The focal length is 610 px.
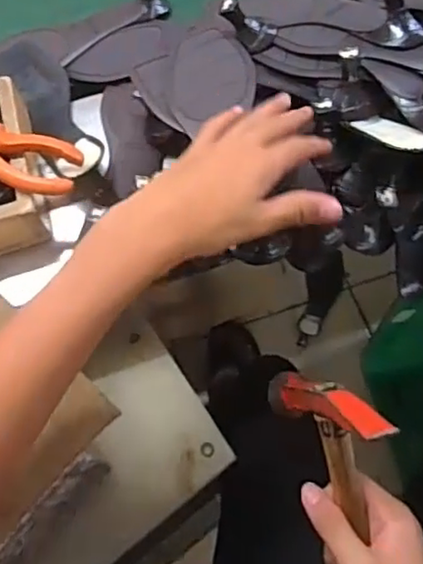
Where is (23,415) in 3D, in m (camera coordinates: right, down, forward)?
(-0.107, 0.070, 0.373)

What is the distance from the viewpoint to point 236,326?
4.534 ft

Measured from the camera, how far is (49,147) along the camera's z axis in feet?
1.656

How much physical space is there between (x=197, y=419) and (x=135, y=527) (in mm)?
101

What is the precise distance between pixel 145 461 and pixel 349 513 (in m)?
0.197

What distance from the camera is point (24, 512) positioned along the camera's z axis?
45.6 cm

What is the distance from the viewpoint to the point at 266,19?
1.766ft

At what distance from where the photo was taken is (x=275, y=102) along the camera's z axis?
1.536 feet

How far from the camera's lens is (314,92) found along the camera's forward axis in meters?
0.503

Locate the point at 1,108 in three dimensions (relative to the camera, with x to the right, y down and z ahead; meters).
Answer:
(-0.191, -0.158, 0.531)

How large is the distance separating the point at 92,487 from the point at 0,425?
248mm

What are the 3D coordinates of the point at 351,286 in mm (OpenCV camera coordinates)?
(298, -5, 1363)

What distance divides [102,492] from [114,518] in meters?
0.023

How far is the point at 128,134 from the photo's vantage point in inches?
22.77

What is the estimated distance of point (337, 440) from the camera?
0.477 metres

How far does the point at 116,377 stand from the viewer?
0.619 meters
